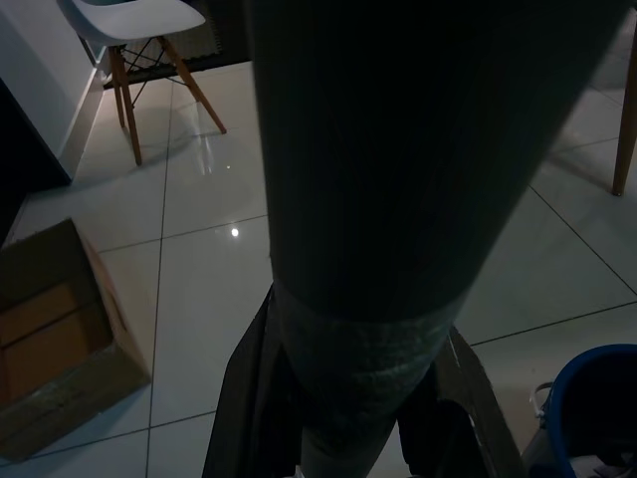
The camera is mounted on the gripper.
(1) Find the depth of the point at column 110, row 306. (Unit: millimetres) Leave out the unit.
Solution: 843
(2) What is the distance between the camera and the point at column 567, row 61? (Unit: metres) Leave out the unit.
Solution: 0.042
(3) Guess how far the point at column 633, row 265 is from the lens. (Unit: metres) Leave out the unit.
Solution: 0.945
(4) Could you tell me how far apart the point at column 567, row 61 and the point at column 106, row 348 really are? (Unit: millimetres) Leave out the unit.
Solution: 831
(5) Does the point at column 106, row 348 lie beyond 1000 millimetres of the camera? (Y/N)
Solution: N
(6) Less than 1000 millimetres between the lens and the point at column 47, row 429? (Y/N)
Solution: Y
